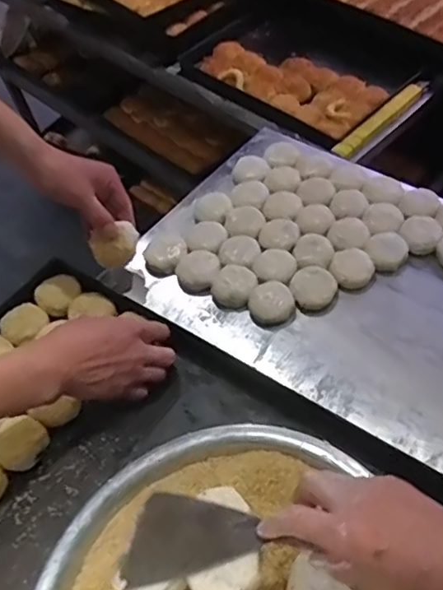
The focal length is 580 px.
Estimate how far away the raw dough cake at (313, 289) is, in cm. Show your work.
Endpoints: (289, 288), (338, 288)
Real size ~ 6.5 cm
Size in the image = 338 - 289 = 49 px
Depth = focal length * real size / size in the image = 580 * 6.5 / 49 = 76.9 cm
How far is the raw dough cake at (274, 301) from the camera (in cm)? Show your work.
Endpoints: (247, 305), (295, 305)
Real size ~ 6.3 cm
Size in the image = 295 - 247 = 48 px
Depth = focal length * real size / size in the image = 580 * 6.3 / 48 = 76.1 cm
